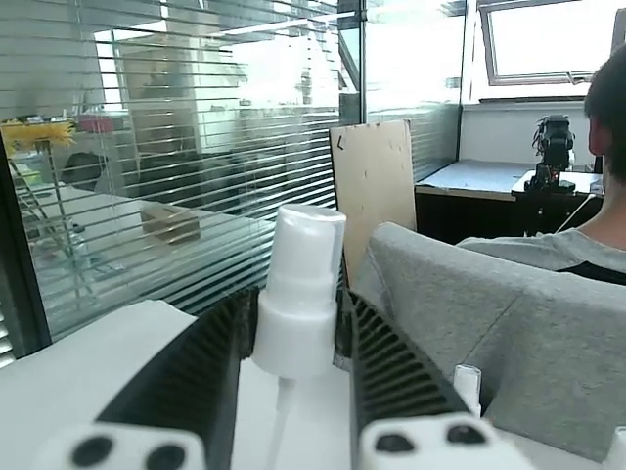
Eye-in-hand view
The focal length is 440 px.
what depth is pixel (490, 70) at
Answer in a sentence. Pixel (490, 70) appears at a camera distance of 2.153 m.
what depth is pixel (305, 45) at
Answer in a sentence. Pixel (305, 45) appears at a camera distance of 1.118 m.
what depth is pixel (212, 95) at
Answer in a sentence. Pixel (212, 95) appears at a camera distance of 0.904 m.
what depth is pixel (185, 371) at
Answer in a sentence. Pixel (185, 371) appears at a camera distance of 0.094 m.
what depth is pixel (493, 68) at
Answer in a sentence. Pixel (493, 68) appears at a camera distance of 2.140 m.
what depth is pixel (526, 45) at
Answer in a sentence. Pixel (526, 45) appears at a camera distance of 2.052 m.
